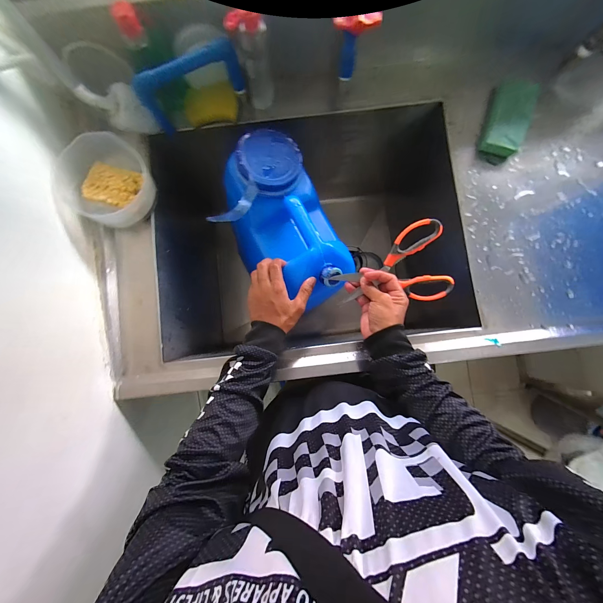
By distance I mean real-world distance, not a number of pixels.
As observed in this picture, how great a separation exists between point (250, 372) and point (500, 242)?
0.523 meters

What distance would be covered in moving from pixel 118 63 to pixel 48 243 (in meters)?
0.350

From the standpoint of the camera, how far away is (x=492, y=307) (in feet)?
1.627

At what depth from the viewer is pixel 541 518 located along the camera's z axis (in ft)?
0.548

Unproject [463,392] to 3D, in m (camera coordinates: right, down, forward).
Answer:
(0.838, 0.474, 1.359)

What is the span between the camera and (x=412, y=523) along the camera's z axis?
0.178 metres

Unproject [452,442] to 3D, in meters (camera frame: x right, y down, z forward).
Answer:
(0.189, 0.176, 0.327)

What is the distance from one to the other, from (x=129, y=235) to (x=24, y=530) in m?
0.458

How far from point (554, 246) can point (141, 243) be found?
80.9 cm

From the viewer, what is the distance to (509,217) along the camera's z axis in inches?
20.14

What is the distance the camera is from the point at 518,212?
51.3 cm

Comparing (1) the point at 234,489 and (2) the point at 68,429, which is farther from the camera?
(2) the point at 68,429

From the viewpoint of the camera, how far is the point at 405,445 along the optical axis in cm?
28.6

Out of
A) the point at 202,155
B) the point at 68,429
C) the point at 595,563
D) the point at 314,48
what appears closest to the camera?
the point at 595,563

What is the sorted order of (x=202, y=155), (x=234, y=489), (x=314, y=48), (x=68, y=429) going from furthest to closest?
(x=202, y=155), (x=314, y=48), (x=68, y=429), (x=234, y=489)

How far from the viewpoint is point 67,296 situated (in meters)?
0.425

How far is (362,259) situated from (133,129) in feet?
2.262

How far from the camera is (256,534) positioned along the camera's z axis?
7.73 inches

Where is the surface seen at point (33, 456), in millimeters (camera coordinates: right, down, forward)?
(-330, 191, 323)

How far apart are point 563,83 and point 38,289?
103.8 cm

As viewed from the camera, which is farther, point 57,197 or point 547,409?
point 547,409

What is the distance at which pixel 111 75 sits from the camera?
1.559 ft
